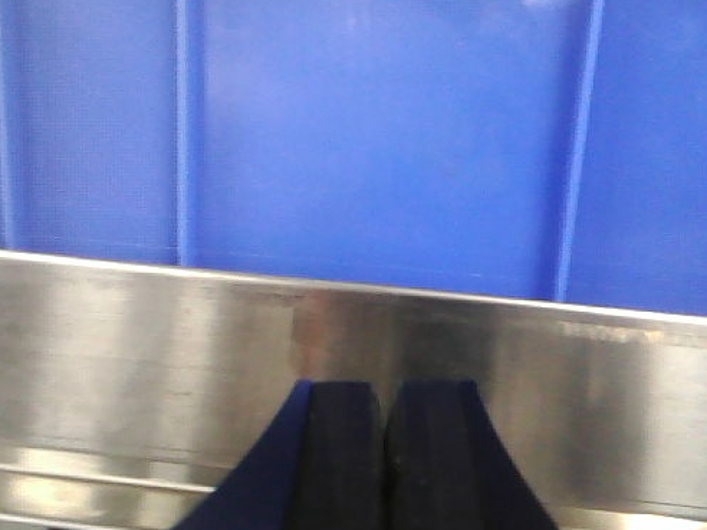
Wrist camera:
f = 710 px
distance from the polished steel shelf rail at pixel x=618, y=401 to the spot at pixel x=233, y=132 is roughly 148 mm
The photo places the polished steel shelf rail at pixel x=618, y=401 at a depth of 220 mm.
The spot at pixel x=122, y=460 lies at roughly 240 mm from the camera.
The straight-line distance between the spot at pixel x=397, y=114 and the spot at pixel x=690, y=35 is 91 mm.
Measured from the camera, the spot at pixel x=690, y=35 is 210 mm away.
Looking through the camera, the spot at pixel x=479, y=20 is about 214 mm away.
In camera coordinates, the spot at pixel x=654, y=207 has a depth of 222 mm.
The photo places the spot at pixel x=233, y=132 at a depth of 233 mm.
